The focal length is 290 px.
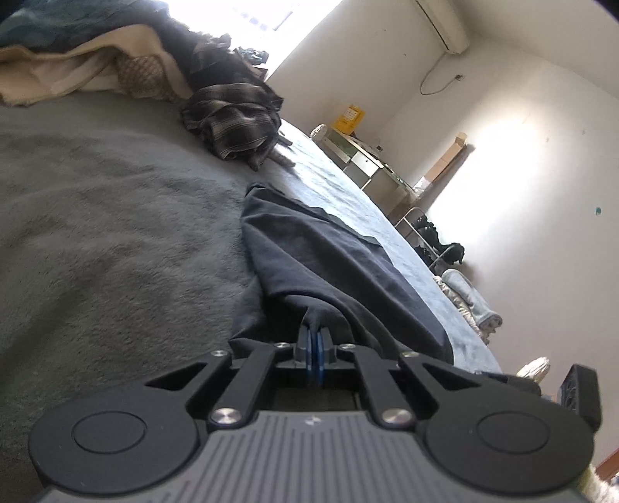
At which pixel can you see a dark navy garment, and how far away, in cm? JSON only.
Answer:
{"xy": [329, 255], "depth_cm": 27.8}

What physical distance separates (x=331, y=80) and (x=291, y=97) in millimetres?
403

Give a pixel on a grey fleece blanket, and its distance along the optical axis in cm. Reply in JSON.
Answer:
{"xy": [96, 213], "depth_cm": 16.2}

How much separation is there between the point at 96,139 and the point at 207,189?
0.14 m

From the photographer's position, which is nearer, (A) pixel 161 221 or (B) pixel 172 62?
(A) pixel 161 221

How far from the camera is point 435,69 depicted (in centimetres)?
234.8

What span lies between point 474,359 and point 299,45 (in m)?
2.46

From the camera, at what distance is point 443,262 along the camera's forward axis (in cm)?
179.5

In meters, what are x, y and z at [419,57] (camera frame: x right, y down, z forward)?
(1.108, -2.138, 2.238)

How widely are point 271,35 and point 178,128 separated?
2801 mm

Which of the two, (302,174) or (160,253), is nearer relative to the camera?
(160,253)

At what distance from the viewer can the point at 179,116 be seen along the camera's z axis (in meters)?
0.45

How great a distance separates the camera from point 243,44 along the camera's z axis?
212.7cm

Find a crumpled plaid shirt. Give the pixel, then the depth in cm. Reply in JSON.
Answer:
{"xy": [236, 115], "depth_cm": 41.0}

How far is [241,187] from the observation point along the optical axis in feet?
1.20

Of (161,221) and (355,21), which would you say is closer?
(161,221)

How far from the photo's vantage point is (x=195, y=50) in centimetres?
42.0

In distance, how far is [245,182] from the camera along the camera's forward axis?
389 millimetres

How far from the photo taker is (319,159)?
1.11 meters

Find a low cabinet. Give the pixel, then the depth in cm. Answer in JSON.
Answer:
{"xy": [368, 166], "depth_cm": 204.7}

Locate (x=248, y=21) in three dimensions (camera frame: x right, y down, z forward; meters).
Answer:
(-0.614, -2.410, 2.036)

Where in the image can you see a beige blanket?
[69,65]

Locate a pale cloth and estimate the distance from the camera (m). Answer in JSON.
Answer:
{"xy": [471, 302], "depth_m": 0.788}
